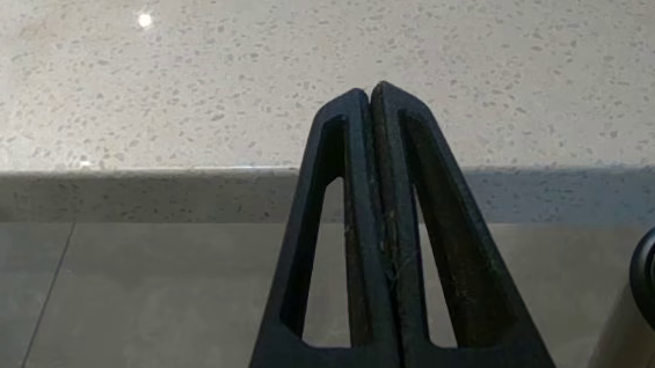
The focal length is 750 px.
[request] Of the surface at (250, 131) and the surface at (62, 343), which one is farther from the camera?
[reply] The surface at (62, 343).
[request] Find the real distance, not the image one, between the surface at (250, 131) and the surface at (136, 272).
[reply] 993mm.
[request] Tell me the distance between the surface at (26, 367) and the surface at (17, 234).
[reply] 266mm.
